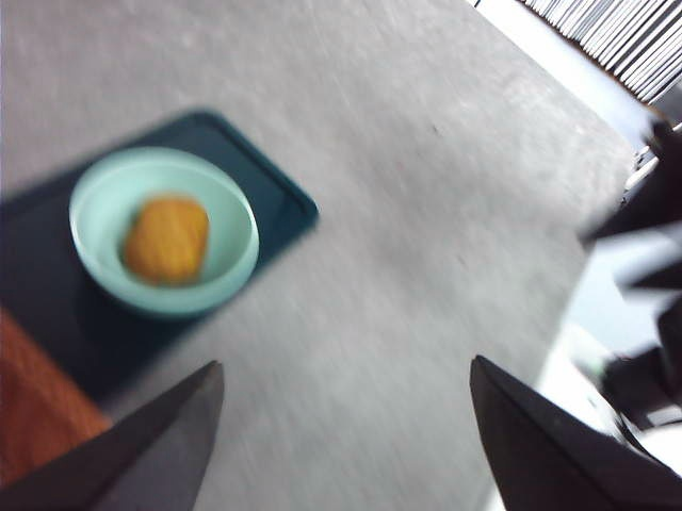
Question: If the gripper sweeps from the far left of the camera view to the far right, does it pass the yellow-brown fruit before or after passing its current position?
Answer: before

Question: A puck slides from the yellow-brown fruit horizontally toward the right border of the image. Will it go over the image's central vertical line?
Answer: yes

